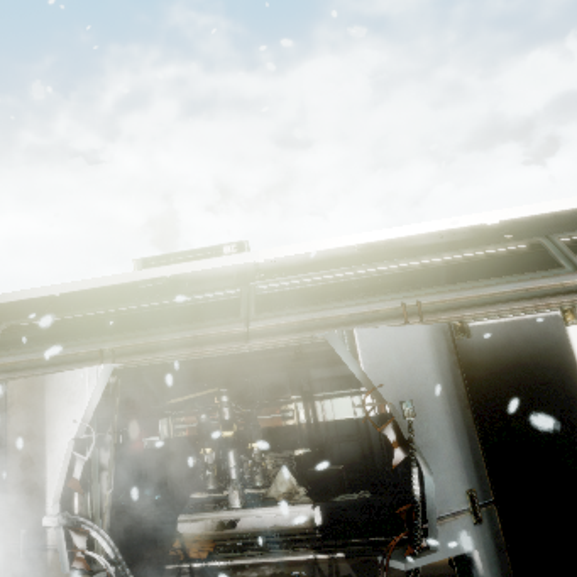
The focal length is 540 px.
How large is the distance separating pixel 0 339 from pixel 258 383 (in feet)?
20.0

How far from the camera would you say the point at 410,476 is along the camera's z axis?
44.6ft

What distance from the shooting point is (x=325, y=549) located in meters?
10.2

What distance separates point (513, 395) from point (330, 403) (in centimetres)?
848

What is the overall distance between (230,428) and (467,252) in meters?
7.50

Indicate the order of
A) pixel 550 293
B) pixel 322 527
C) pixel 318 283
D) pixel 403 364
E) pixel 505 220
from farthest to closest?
pixel 322 527
pixel 505 220
pixel 318 283
pixel 550 293
pixel 403 364

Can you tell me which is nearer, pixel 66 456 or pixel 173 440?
pixel 66 456

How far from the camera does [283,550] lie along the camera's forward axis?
10406 mm

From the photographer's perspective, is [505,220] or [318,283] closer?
[318,283]

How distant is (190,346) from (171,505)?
8295mm

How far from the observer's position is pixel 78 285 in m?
9.35

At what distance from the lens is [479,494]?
5434 millimetres

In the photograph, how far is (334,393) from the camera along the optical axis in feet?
45.9

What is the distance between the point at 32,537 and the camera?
541 cm

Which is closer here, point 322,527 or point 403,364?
point 403,364

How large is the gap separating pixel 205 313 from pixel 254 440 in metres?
3.11

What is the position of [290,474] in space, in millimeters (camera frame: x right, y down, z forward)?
(-87, 4123, 13079)

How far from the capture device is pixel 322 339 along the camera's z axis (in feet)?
19.7

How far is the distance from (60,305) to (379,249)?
17.2 ft

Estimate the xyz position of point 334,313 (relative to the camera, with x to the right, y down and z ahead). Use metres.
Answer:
(0.47, 0.26, 6.39)

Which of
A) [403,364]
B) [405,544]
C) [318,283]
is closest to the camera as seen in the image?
[403,364]

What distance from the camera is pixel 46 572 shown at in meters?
5.30

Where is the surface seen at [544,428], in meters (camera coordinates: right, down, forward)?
(2.29, 1.25, 5.68)
